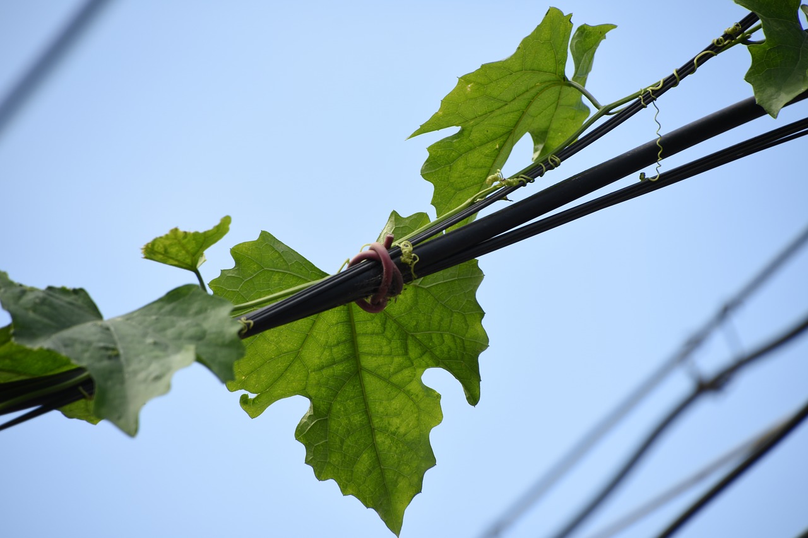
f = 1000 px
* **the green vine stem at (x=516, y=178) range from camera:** 19 inches
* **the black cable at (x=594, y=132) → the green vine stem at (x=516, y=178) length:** 2 inches
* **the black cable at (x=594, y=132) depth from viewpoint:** 19 inches
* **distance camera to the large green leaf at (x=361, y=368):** 22 inches
